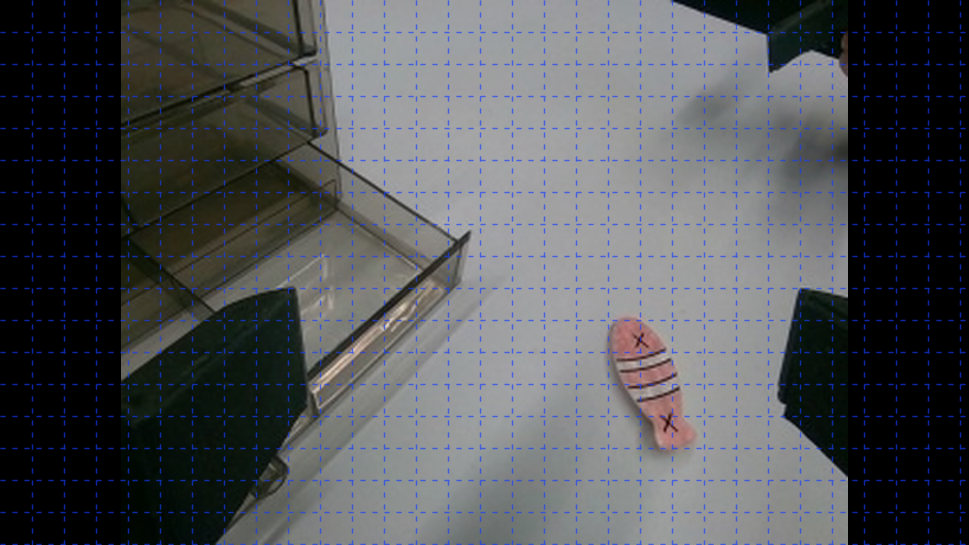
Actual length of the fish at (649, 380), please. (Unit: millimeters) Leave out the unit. 54
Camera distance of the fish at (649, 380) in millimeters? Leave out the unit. 184
